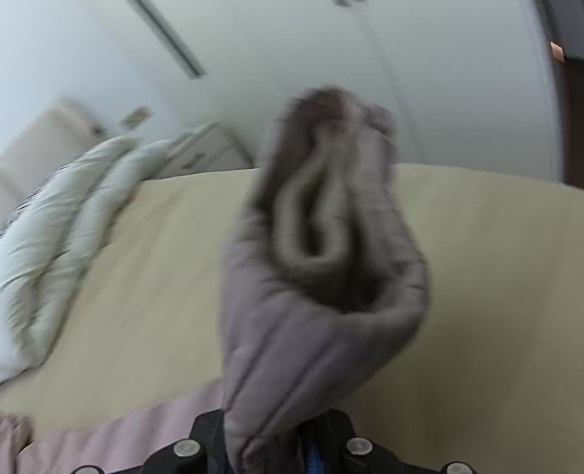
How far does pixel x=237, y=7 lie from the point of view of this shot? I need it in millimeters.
Estimated at 1182 mm.
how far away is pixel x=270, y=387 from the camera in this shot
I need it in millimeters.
Its depth is about 60 mm.
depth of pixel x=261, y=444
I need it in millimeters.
63 mm, roughly.
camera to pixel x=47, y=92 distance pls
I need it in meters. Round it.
It's roughly 1.50 m from the lens.
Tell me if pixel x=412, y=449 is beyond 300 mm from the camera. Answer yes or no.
No
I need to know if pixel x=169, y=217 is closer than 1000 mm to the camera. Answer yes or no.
Yes
